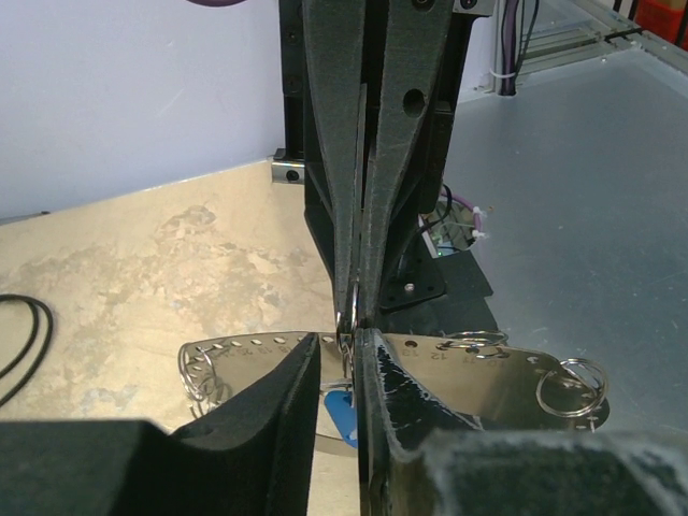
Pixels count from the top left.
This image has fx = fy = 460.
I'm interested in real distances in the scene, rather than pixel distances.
point (369, 92)–point (384, 425) distance: 0.118 metres
more distant of point (356, 61) / point (384, 425): Point (356, 61)
point (356, 61) to point (252, 23) dist: 0.527 metres
lens-to-point (369, 83) distance: 0.158 metres
point (252, 23) minus point (148, 387) depth: 0.154 metres
point (369, 92) z distance from camera: 0.159 metres
